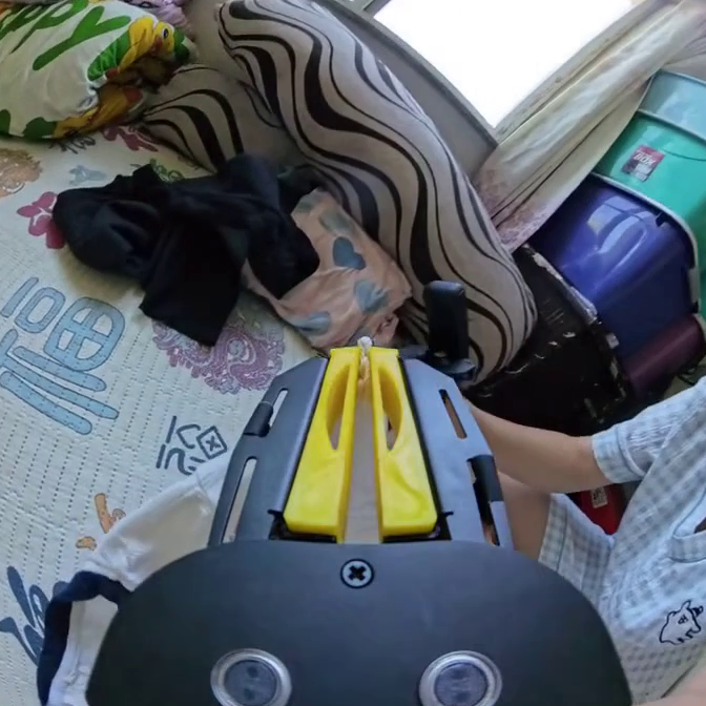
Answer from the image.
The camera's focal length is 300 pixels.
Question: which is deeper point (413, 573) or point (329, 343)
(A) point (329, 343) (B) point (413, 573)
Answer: (A)

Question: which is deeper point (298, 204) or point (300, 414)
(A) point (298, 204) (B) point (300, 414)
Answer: (A)

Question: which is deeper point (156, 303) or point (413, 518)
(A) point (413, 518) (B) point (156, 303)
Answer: (B)

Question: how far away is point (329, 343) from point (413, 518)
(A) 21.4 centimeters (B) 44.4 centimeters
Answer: (B)

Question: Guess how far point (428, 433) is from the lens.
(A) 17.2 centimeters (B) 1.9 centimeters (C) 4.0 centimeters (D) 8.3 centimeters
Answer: (D)

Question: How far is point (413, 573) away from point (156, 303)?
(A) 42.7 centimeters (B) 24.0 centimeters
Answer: (A)

